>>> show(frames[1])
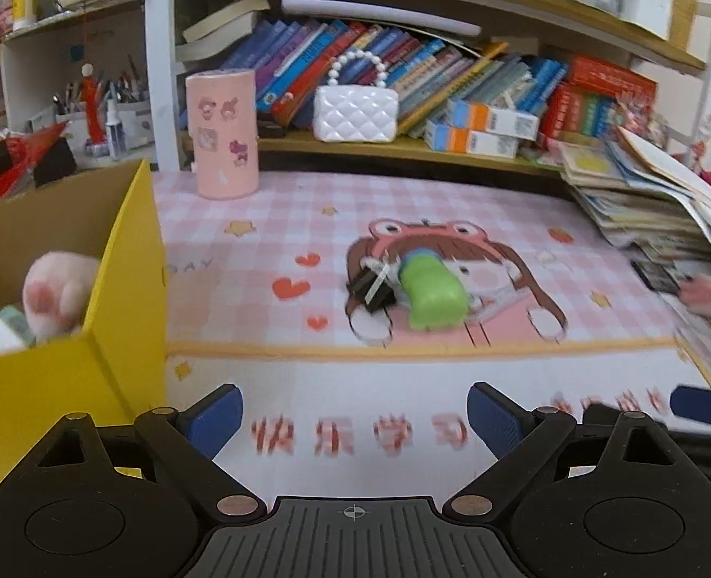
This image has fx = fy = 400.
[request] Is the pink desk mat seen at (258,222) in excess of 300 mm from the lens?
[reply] yes
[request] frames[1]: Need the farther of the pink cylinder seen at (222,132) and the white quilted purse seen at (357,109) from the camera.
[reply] white quilted purse
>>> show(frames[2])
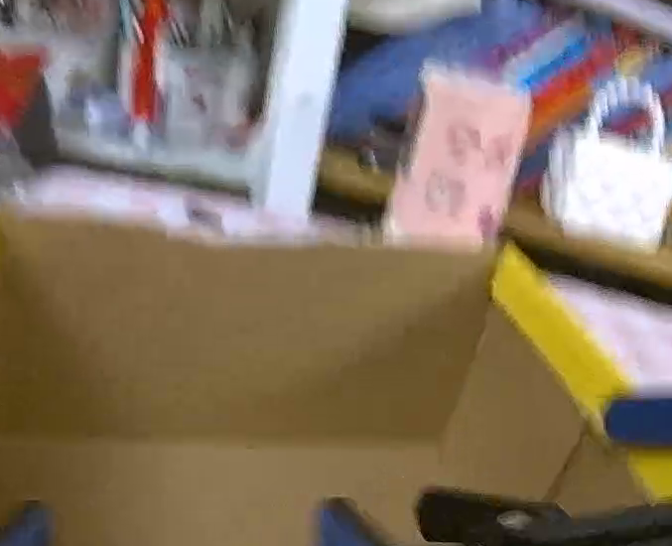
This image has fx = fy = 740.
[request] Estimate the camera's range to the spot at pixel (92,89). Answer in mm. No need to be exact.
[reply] 740
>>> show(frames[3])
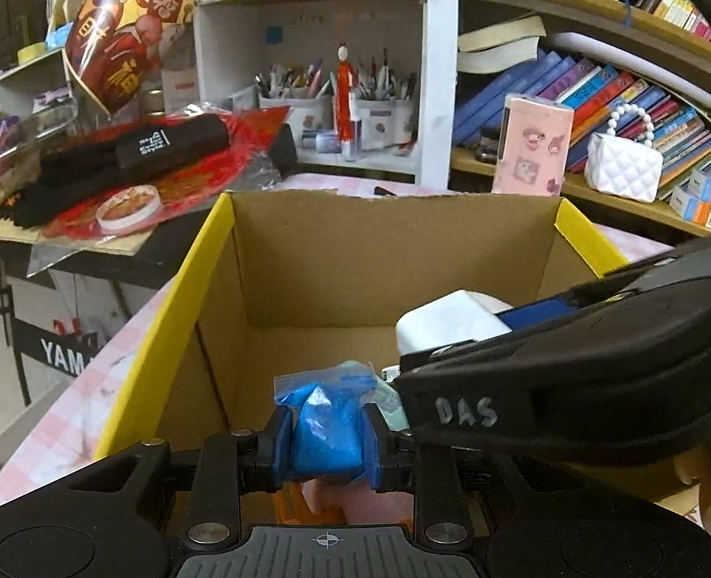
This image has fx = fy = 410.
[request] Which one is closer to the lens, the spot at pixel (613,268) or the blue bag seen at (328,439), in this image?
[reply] blue bag seen at (328,439)
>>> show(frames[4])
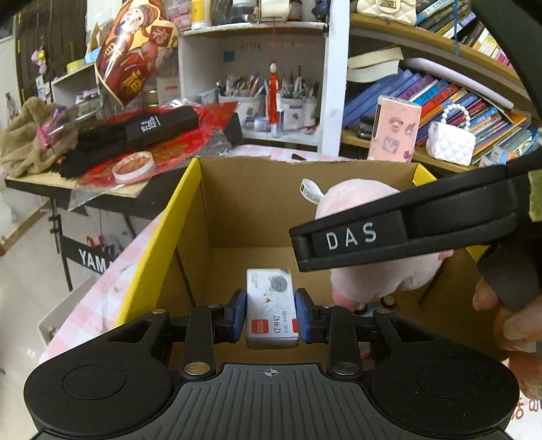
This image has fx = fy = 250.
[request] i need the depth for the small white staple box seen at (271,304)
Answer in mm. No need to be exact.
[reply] 129
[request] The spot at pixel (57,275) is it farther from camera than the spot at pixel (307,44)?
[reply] yes
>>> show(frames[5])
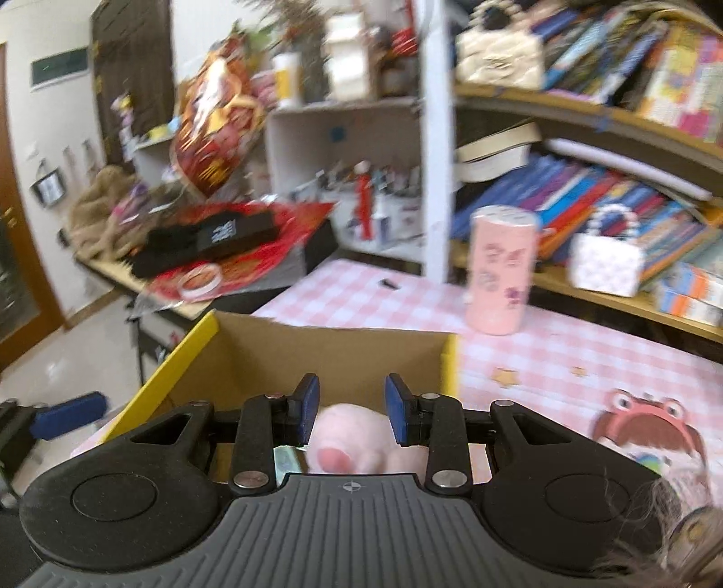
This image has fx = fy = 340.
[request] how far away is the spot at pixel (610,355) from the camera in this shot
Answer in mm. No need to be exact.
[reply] 375
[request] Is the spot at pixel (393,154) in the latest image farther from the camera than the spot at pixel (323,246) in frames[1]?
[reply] yes
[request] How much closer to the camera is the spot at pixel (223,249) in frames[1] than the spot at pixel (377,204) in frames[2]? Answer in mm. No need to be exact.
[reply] 276
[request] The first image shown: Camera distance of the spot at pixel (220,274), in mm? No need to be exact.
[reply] 362
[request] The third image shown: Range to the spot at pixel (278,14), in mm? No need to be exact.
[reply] 730
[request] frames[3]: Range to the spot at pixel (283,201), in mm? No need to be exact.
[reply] 253
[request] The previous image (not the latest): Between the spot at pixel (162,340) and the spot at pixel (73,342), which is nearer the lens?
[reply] spot at pixel (162,340)
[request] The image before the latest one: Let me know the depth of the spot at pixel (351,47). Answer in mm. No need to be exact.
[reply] 462
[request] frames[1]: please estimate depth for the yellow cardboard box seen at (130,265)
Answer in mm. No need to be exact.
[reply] 208
